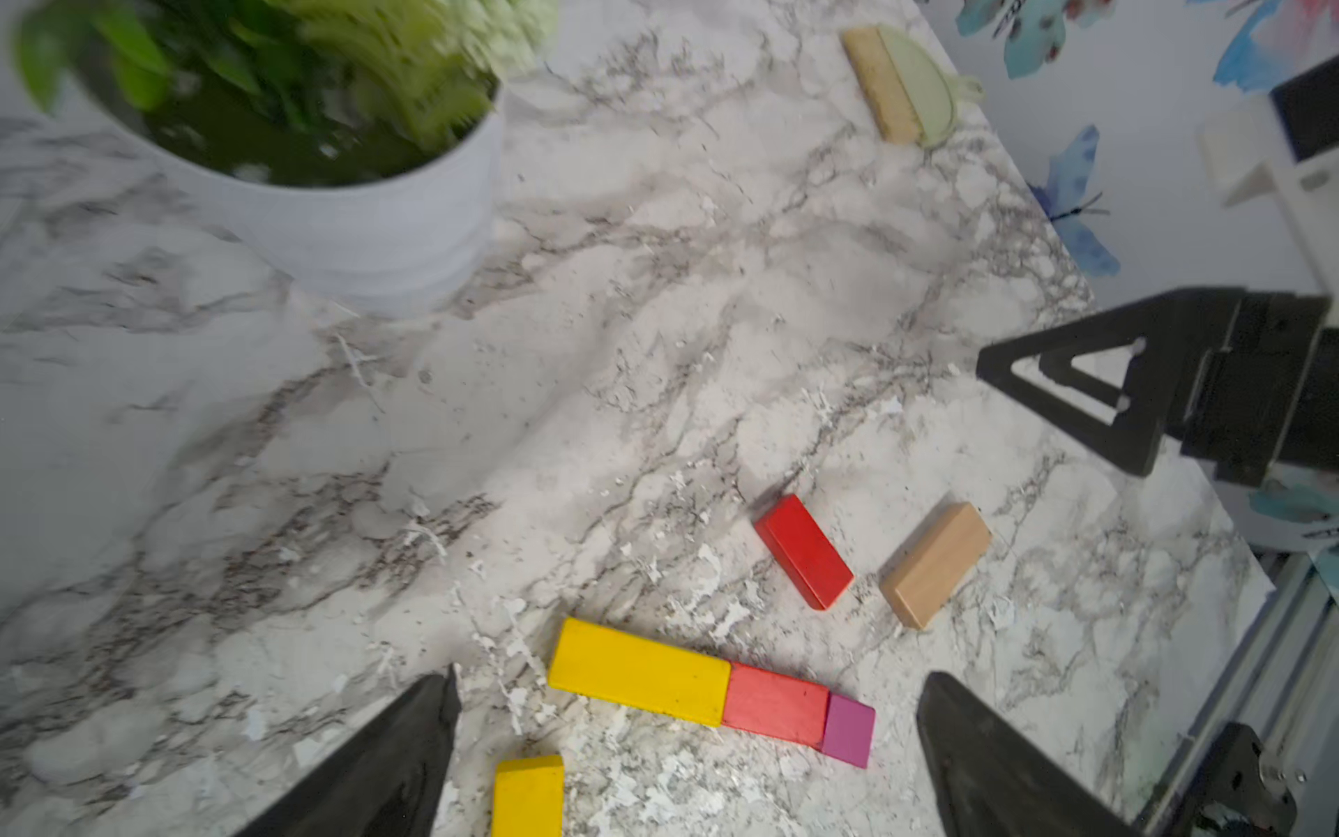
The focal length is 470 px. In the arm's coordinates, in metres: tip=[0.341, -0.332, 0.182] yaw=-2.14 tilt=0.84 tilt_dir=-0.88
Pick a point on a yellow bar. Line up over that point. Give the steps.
Yellow bar: at (637, 681)
Going straight down, the gripper lands at: (577, 633)
Offset right in the image ≈ 0.031 m
Offset up in the image ≈ -0.022 m
Image right, in the arm's axes = (cos(yaw), sin(yaw)) = (cos(-2.14), sin(-2.14)) = (-0.539, -0.842)
Image up, in the arm's axes = (-sin(yaw), cos(yaw)) = (0.842, -0.539)
Move = offset right * image right + offset up * image up = 0.031 * (-0.539, -0.842) + (-0.022) * (0.842, -0.539) = (-0.035, -0.014) m
New position = tip + move = (0.341, -0.332) + (-0.035, -0.014) = (0.306, -0.346) m
Distance to move = sqrt((-0.035)^2 + (-0.014)^2) = 0.038 m
Lined up to begin with (within 0.02 m)? 0.038 >= 0.02, so no
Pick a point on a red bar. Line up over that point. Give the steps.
Red bar: at (775, 705)
Going straight down, the gripper lands at: (577, 633)
Offset right in the image ≈ 0.107 m
Offset up in the image ≈ -0.037 m
Image right, in the arm's axes = (cos(yaw), sin(yaw)) = (cos(-2.14), sin(-2.14)) = (-0.539, -0.842)
Image up, in the arm's axes = (-sin(yaw), cos(yaw)) = (0.842, -0.539)
Move = offset right * image right + offset up * image up = 0.107 * (-0.539, -0.842) + (-0.037) * (0.842, -0.539) = (-0.089, -0.070) m
New position = tip + move = (0.341, -0.332) + (-0.089, -0.070) = (0.252, -0.402) m
Distance to move = sqrt((-0.089)^2 + (-0.070)^2) = 0.113 m
Lined up to begin with (within 0.02 m)? 0.113 >= 0.02, so no
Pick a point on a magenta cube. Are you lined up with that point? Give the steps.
Magenta cube: at (848, 731)
Going straight down, the gripper lands at: (577, 633)
Offset right in the image ≈ 0.152 m
Offset up in the image ≈ -0.052 m
Image right, in the arm's axes = (cos(yaw), sin(yaw)) = (cos(-2.14), sin(-2.14)) = (-0.539, -0.842)
Image up, in the arm's axes = (-sin(yaw), cos(yaw)) = (0.842, -0.539)
Move = offset right * image right + offset up * image up = 0.152 * (-0.539, -0.842) + (-0.052) * (0.842, -0.539) = (-0.126, -0.100) m
New position = tip + move = (0.341, -0.332) + (-0.126, -0.100) = (0.215, -0.432) m
Distance to move = sqrt((-0.126)^2 + (-0.100)^2) = 0.161 m
Lined up (within 0.02 m)? 0.161 >= 0.02, so no
